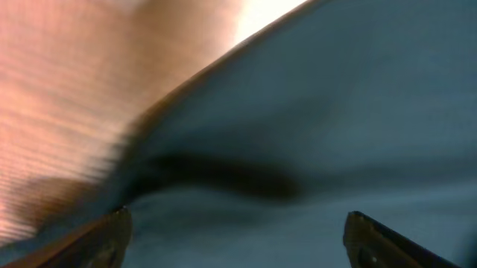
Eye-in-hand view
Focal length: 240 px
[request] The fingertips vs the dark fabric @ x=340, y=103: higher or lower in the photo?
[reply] lower
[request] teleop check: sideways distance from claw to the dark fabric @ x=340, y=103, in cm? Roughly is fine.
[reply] right by 5 cm
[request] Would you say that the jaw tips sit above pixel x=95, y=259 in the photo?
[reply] yes
